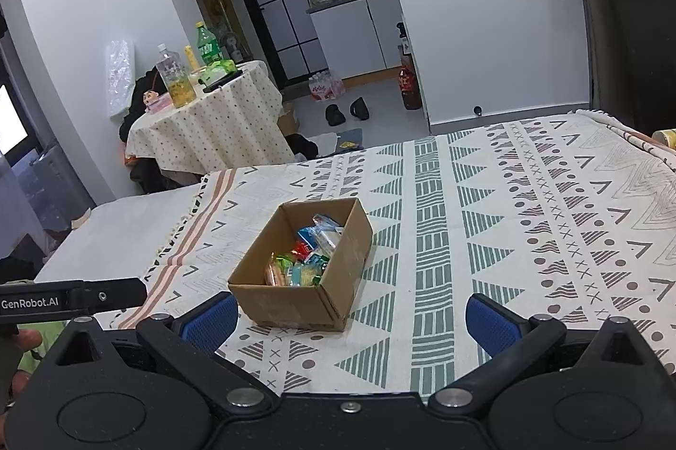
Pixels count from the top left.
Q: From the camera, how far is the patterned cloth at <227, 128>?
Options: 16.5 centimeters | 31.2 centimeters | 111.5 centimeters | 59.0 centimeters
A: 111.5 centimeters
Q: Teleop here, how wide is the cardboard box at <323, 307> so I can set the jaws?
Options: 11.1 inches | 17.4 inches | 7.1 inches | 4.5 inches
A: 7.1 inches
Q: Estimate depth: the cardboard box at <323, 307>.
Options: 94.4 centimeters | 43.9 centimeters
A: 43.9 centimeters
